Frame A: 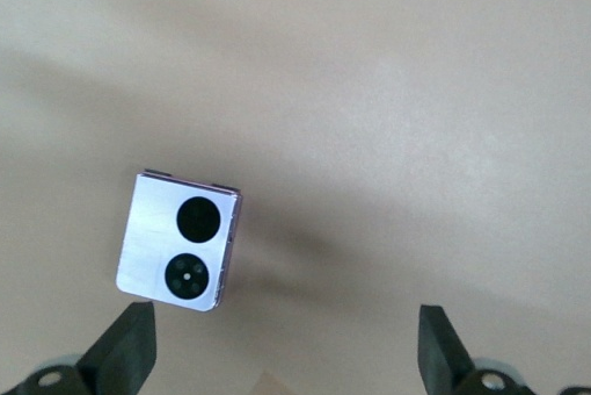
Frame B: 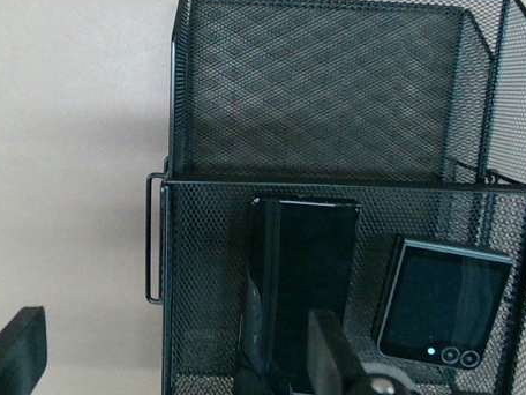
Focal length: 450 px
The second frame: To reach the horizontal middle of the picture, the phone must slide left.
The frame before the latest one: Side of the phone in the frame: left.
